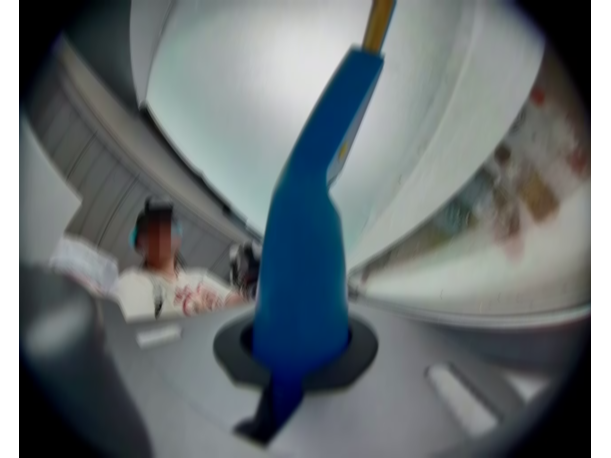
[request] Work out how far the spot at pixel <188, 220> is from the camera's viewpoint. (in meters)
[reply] 1.69
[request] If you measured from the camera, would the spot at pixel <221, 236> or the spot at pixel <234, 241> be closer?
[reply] spot at pixel <221, 236>
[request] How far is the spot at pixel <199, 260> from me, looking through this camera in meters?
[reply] 2.16
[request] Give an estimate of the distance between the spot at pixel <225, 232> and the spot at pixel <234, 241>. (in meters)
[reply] 0.45
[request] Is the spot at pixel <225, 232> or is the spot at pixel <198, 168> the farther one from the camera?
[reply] spot at pixel <225, 232>
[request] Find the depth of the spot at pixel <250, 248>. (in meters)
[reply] 0.20
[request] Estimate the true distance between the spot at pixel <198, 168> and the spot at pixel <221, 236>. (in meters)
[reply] 1.67
